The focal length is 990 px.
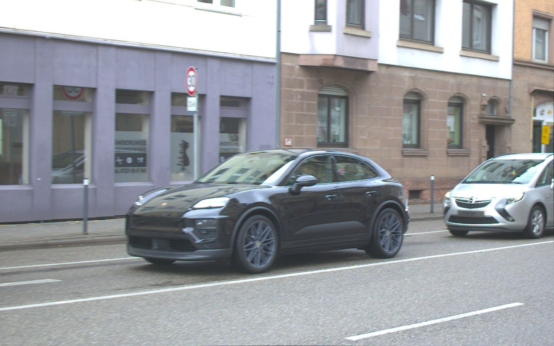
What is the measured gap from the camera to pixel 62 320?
896 cm

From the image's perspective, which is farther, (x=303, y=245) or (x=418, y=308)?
(x=303, y=245)

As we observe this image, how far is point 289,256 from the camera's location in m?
13.0

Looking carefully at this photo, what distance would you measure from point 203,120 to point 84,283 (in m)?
12.1

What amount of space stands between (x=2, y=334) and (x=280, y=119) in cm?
1678

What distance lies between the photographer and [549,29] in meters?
36.9

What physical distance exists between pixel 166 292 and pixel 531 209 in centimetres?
931

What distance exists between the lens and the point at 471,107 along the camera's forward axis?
32276 millimetres

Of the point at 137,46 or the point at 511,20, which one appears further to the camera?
the point at 511,20

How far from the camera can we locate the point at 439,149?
30.5 m

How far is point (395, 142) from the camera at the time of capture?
94.2ft

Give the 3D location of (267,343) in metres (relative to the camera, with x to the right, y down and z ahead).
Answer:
(-0.06, 1.44, 8.25)

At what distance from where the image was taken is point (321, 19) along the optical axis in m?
25.6

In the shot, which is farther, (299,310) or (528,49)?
(528,49)

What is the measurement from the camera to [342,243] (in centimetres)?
1369

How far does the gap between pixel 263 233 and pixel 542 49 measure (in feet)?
85.0

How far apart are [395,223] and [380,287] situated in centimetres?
299

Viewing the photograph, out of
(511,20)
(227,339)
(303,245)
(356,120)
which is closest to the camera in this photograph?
(227,339)

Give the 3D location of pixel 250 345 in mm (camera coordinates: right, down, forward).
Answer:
(-199, 1438, 8140)

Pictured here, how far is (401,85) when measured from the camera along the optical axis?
28893mm

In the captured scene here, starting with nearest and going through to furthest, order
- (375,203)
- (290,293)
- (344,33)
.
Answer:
(290,293) → (375,203) → (344,33)

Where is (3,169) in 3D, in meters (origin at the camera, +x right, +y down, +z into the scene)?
(-7.08, 0.00, 25.75)

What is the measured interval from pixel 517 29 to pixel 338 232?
22.2 m
